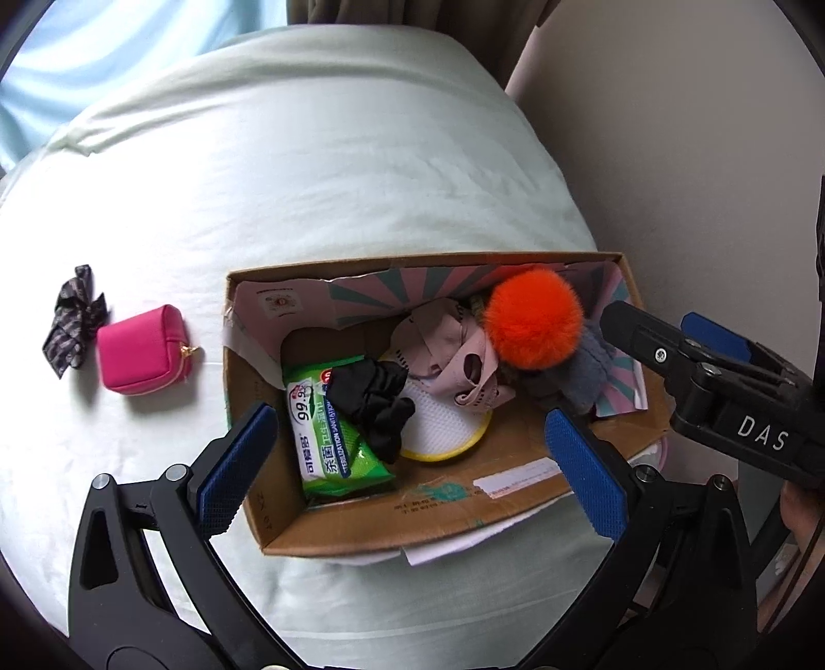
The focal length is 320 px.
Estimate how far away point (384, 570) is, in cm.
21.0
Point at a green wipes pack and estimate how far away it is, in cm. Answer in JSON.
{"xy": [335, 433], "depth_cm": 20.1}
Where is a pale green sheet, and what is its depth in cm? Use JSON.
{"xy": [309, 170], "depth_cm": 31.5}
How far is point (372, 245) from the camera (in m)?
0.296
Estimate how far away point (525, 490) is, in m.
0.178
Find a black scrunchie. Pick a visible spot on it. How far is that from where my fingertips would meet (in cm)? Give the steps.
Where the fingertips would meet: at (409, 405), depth ≈ 13.1 cm
Black scrunchie: at (376, 397), depth ≈ 20.6 cm
Ahead = object depth - fingertip depth = 20.6 - 13.1 = 7.5 cm
Right of the fingertips ≈ -2.2 cm
Down from the fingertips ≈ 1.4 cm
Total distance = sqrt(ahead^2 + right^2 + down^2) = sqrt(7.5^2 + (-2.2)^2 + 1.4^2) = 7.9 cm
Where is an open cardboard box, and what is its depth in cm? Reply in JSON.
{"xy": [412, 521], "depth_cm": 16.9}
